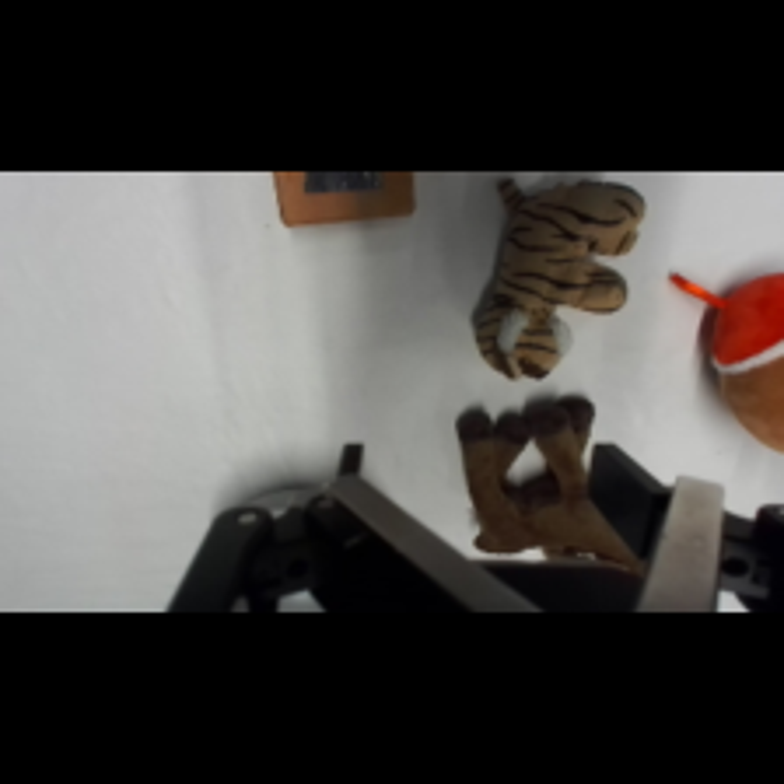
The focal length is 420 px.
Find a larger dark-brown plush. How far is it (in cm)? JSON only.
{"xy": [526, 481], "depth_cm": 39.1}
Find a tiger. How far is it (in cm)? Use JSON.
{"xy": [551, 264], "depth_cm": 27.6}
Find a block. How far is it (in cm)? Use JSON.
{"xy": [344, 194], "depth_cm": 27.7}
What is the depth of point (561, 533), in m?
0.365
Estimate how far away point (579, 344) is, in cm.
35.1
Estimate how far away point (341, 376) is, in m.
0.361
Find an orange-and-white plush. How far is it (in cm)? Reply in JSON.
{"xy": [754, 341], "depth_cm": 30.0}
